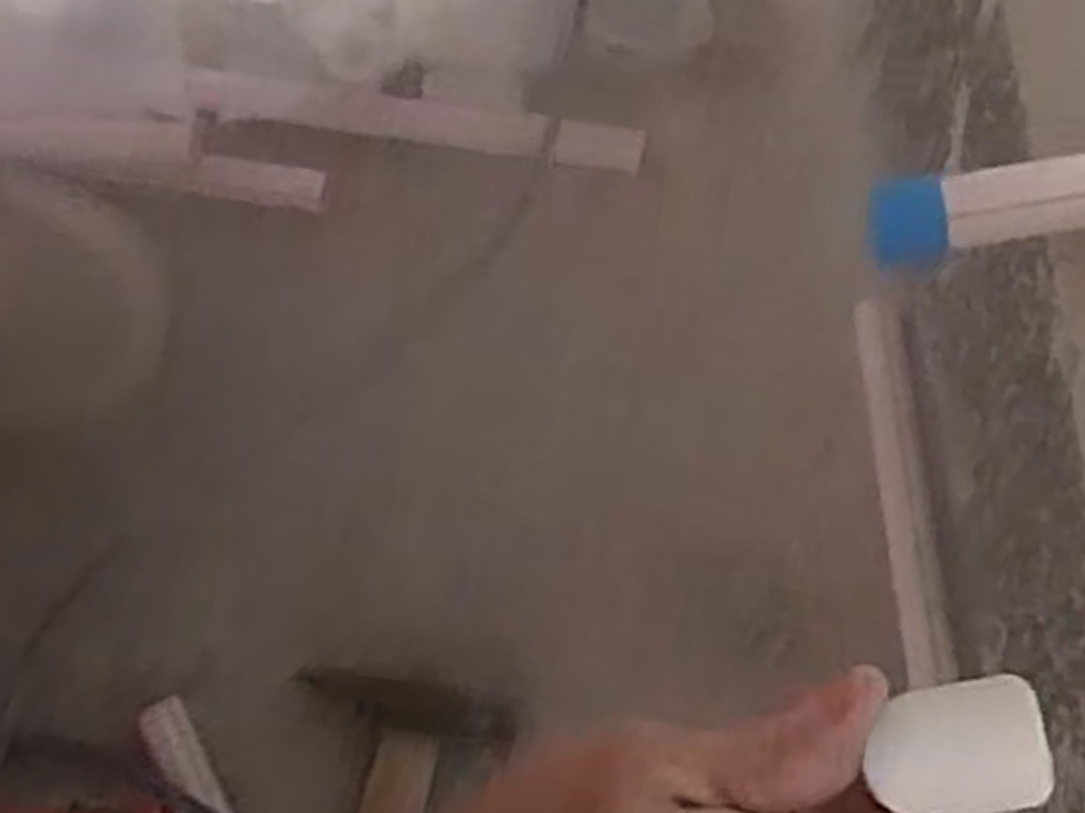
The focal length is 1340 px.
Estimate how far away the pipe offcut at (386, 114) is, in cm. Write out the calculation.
Endpoints: (185, 91), (645, 147)
Physical span ≈ 21.9 cm
Apparent span = √((645 − 185)² + (147 − 91)²) = 463 px
Depth = focal length × physical span ÷ apparent span = 1340 × 21.9 ÷ 463 = 63.4 cm
